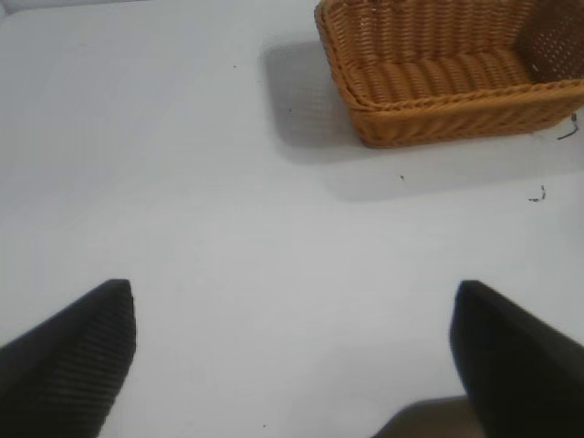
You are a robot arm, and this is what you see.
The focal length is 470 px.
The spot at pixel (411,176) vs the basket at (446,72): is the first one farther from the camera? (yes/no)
No.

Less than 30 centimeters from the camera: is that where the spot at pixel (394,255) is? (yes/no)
No.

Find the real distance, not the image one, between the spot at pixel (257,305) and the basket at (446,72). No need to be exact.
32 centimeters.

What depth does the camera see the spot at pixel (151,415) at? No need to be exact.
31 centimeters.

